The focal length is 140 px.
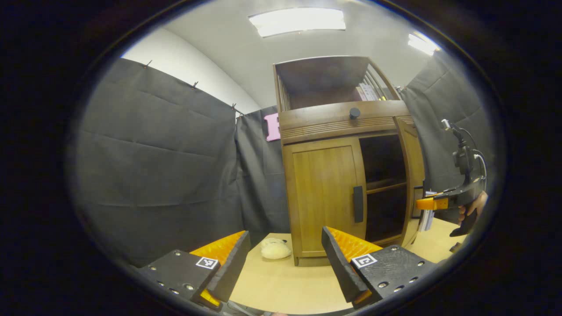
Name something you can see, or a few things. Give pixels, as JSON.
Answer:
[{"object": "yellow table", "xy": [285, 281]}, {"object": "wooden shoe cabinet", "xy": [338, 127]}, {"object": "dark handle", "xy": [358, 203]}]

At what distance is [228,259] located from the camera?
0.255 ft

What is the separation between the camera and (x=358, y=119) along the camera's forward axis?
426 millimetres

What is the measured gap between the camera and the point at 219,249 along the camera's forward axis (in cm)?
9.0
